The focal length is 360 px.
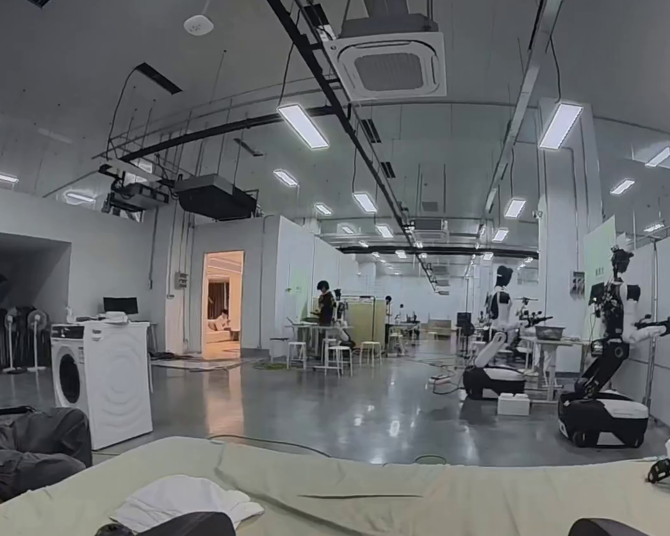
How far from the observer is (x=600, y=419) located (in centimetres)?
185.5

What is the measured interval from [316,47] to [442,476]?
3765mm

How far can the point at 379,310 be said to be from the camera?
22.673ft

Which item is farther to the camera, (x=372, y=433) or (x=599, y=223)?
(x=599, y=223)

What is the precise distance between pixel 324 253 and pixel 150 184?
3.97m

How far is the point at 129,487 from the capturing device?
0.68 meters

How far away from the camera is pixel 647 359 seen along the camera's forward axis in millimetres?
2500

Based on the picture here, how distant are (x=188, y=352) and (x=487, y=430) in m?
6.25

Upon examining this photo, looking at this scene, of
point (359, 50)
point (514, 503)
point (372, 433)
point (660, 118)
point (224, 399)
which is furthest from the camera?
point (660, 118)

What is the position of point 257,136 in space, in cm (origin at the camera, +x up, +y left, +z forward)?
(266.2, 159.1, 704.1)

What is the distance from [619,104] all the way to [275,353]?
7727 mm

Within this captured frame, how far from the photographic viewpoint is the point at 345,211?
27.509ft

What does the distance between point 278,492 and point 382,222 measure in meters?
7.70

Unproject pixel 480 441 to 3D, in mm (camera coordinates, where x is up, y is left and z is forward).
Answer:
(-1247, -1050, 2269)

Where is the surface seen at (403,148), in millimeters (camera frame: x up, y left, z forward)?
(2553, -1322, 7383)

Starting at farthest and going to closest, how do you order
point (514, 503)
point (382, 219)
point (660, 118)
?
point (382, 219)
point (660, 118)
point (514, 503)

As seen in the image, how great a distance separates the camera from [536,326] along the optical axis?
139.15 inches

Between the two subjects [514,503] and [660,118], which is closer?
[514,503]

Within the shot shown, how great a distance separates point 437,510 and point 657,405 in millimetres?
3155

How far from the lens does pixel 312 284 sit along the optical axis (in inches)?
316.83

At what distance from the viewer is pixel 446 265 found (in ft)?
23.85

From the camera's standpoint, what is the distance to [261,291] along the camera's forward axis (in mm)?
7280

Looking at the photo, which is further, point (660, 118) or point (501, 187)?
point (501, 187)
